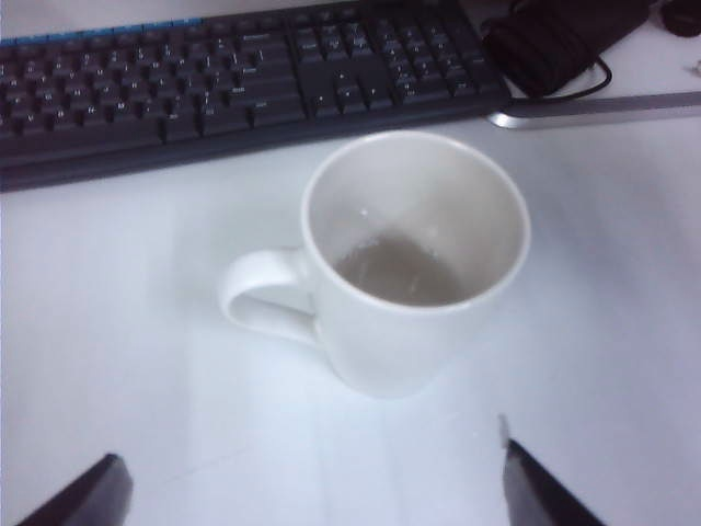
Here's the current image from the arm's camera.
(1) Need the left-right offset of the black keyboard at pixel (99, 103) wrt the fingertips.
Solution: About 17.2 centimetres left.
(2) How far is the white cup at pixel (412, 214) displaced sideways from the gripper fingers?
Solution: Should be 3.3 centimetres right.
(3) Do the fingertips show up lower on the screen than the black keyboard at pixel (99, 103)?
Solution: Yes.
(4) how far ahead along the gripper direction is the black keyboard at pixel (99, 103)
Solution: Estimated 28.6 centimetres.
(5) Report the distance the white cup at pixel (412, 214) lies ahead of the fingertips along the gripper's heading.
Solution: About 15.6 centimetres along the axis.
